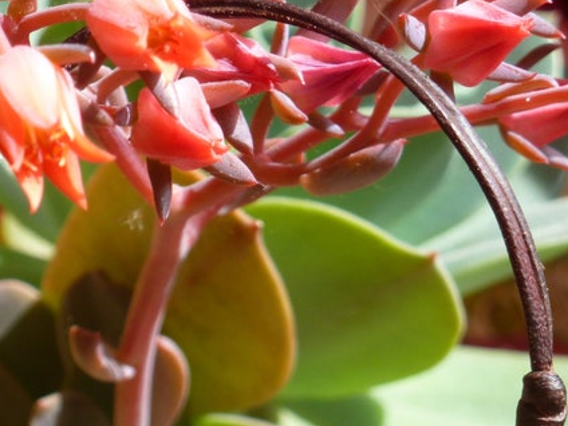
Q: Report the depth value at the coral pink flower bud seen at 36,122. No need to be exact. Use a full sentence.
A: The coral pink flower bud seen at 36,122 sits 14 cm from the camera.
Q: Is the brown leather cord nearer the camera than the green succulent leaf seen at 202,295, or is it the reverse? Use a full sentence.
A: Weighing the brown leather cord against the green succulent leaf seen at 202,295 for camera distance, the nearer is the brown leather cord.
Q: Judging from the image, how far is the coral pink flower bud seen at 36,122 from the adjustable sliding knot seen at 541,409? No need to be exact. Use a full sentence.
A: A straight line from the coral pink flower bud seen at 36,122 to the adjustable sliding knot seen at 541,409 would be 6 cm long.
